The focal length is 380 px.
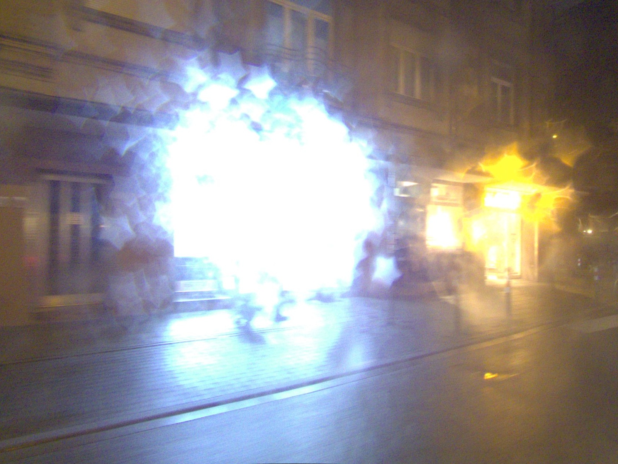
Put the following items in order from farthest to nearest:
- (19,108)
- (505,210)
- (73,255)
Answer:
(505,210)
(73,255)
(19,108)

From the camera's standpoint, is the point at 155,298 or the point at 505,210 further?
the point at 505,210

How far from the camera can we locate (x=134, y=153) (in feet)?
21.8

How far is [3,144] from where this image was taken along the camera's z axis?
5647 millimetres

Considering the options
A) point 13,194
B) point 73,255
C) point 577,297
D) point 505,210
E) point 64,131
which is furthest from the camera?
point 505,210

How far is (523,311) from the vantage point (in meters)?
7.39

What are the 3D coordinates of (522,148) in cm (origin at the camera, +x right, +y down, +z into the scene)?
(735, -277, 1335)

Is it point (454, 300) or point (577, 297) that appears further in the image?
point (577, 297)

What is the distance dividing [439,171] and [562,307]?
4.01 m

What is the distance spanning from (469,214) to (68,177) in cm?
1019

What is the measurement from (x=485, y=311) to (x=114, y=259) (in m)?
6.80

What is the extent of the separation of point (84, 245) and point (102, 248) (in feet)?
0.95

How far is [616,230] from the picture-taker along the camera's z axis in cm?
3032

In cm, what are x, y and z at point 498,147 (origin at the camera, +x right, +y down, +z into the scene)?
(617, -263, 1259)

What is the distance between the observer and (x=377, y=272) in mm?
9631

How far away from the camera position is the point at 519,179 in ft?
37.7

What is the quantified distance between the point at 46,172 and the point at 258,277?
3.96 m

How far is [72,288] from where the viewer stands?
21.3 feet

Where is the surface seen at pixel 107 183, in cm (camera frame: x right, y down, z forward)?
(-365, -83, 678)

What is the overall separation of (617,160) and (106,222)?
36.7 meters

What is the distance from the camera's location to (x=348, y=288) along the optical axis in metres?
9.13

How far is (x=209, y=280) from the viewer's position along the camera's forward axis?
324 inches

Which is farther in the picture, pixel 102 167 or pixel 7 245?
pixel 102 167
